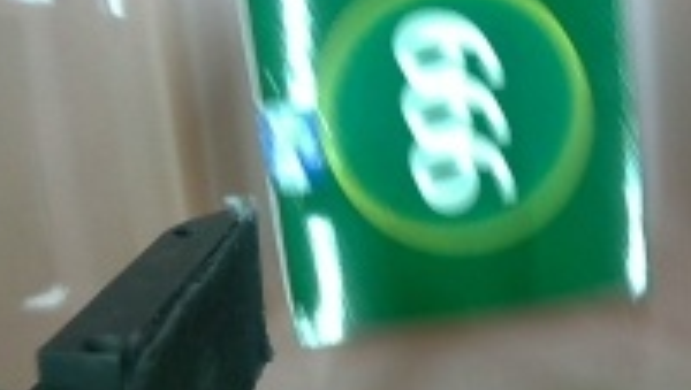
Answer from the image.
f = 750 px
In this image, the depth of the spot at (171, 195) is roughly 23 centimetres.
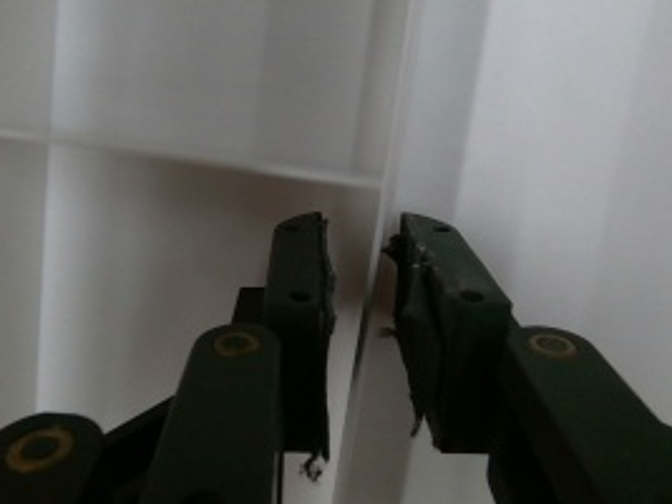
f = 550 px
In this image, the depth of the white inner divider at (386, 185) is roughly 15 centimetres.
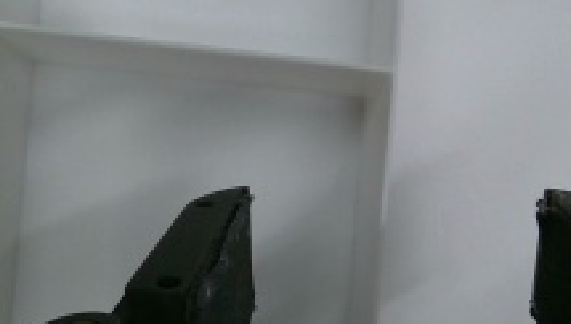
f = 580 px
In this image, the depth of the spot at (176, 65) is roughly 13 centimetres.
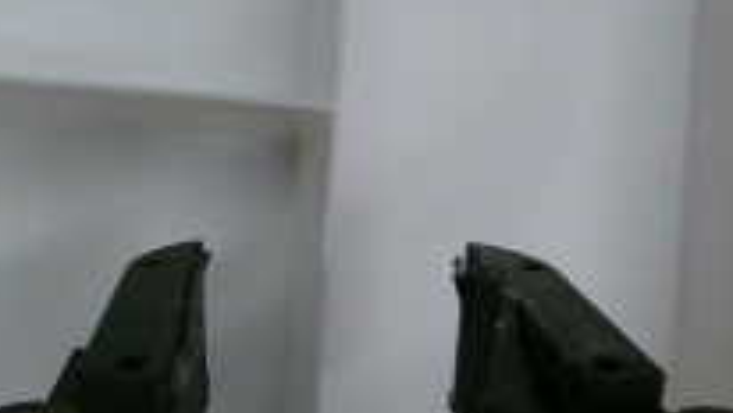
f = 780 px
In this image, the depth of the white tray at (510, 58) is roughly 16 centimetres.
